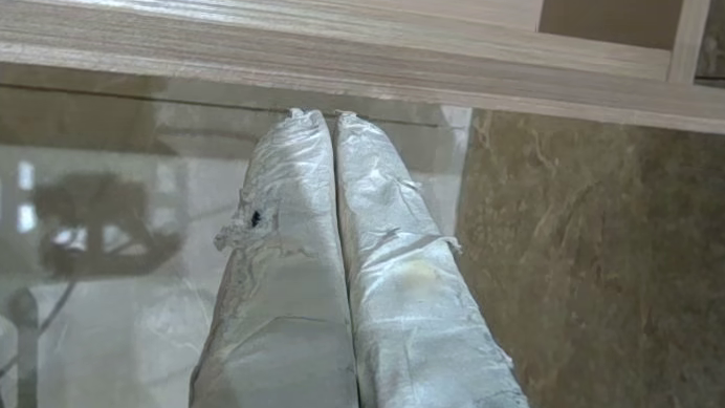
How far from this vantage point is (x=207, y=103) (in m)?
0.631

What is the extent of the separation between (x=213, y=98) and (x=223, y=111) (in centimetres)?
1.7

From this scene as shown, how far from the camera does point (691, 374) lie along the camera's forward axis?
0.523m

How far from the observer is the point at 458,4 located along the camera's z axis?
452 millimetres

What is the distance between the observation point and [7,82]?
0.544 m

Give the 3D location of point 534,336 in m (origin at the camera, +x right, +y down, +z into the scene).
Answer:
(0.163, 0.127, 0.689)

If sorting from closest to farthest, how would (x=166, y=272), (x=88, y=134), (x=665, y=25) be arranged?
(x=665, y=25) < (x=88, y=134) < (x=166, y=272)

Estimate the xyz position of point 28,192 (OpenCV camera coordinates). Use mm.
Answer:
(-316, -11, 601)

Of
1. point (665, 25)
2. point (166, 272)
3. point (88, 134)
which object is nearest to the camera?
point (665, 25)

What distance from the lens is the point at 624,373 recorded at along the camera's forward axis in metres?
0.581

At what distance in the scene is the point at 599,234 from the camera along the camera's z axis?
607 mm

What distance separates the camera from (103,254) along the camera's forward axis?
25.83 inches

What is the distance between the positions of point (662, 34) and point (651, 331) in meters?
0.260

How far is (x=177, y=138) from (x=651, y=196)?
1.344 feet

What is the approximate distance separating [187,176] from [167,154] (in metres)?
0.031

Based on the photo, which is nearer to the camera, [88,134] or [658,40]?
[658,40]

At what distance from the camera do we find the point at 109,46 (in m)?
0.211

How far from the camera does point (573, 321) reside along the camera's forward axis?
0.638 metres

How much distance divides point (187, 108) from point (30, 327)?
0.272 metres

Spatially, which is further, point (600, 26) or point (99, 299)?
point (99, 299)

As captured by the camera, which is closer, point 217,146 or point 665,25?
point 665,25

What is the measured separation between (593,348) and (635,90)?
36.6 cm

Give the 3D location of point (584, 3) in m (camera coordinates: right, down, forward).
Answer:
(0.139, -0.128, 0.446)
